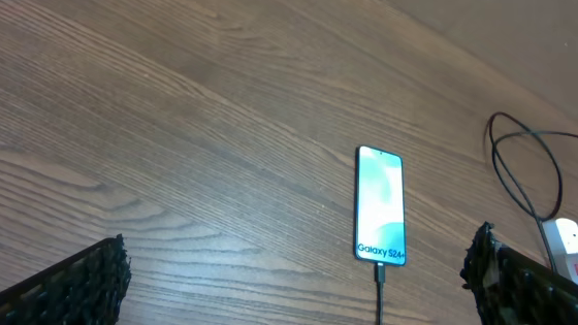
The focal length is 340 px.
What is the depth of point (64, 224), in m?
0.32
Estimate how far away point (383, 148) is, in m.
0.51
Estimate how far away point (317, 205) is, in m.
0.43
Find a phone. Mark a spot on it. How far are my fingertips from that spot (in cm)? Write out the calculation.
Where the fingertips would meet: pixel (284, 258), depth ≈ 9.5 cm
Phone: pixel (380, 166), depth ≈ 47.8 cm
Ahead = object depth − fingertip depth = 47.8 − 9.5 = 38.3 cm
Right of the fingertips ≈ 13.3 cm
Down from the fingertips ≈ 0.5 cm
Straight-line distance = √(ahead² + right² + down²) = √(38.3² + 13.3² + 0.5²) = 40.5 cm
